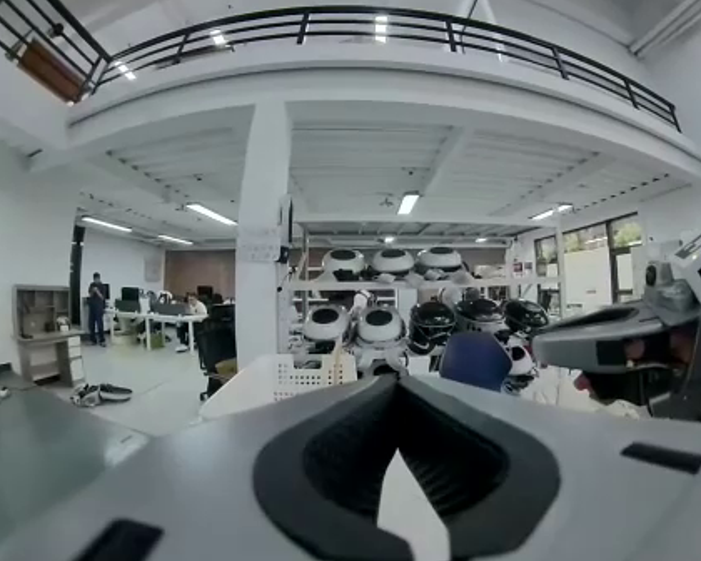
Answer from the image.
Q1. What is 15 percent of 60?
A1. 15 percent of 60 is 9.

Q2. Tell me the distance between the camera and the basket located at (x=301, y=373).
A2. 0.68 meters.

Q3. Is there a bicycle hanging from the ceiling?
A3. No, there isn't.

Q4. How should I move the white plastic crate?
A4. Hold it firmly by its rim with both sides supported, and keep it level.

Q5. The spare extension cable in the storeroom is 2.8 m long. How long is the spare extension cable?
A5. The spare extension cable is 2.8 m long.

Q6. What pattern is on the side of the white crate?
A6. Rows of small holes.

